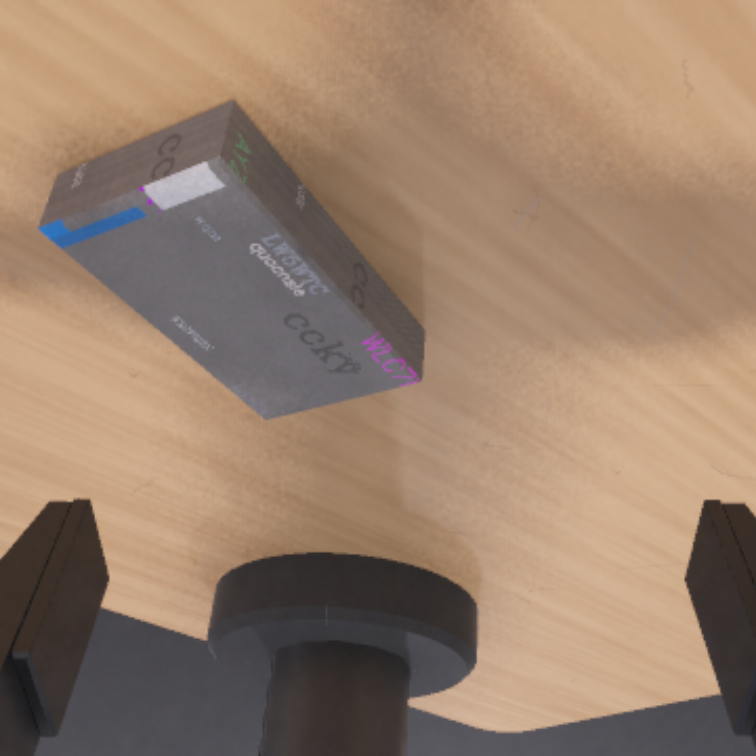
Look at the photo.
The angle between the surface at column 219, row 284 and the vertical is 90°.
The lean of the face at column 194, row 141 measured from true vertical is 0°.
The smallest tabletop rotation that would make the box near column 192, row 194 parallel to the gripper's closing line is 61°.
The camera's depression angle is 34°.
